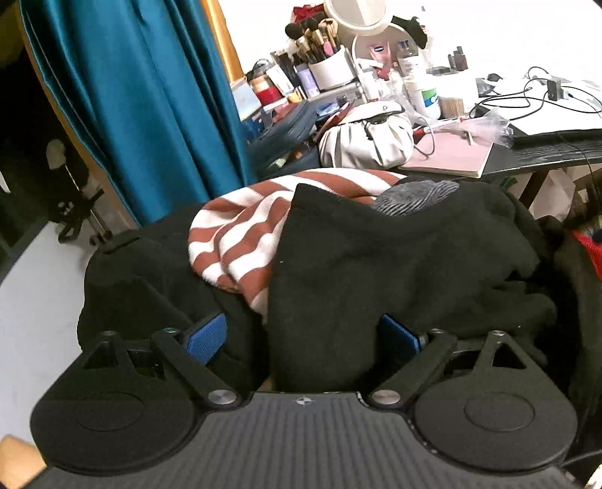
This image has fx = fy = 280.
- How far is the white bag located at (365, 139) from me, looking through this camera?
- 52.0cm.
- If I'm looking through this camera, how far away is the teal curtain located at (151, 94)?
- 35.0cm.
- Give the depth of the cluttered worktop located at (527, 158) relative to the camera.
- 40.7cm.
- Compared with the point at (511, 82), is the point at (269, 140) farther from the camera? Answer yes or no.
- No.
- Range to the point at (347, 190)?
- 21.4cm.
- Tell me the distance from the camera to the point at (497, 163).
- 43.2cm.
